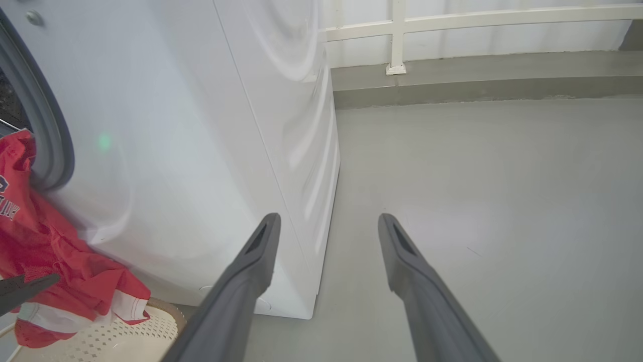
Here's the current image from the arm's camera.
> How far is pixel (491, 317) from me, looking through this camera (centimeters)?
39.6 centimeters.
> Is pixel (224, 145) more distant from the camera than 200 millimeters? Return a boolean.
false
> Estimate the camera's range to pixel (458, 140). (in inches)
About 29.2 inches from the camera.
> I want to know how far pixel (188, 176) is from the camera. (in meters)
Close to 0.192 meters.
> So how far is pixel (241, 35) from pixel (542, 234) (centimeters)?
It's about 62.0 centimeters.
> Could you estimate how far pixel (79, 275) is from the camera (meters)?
Maybe 0.296 meters.
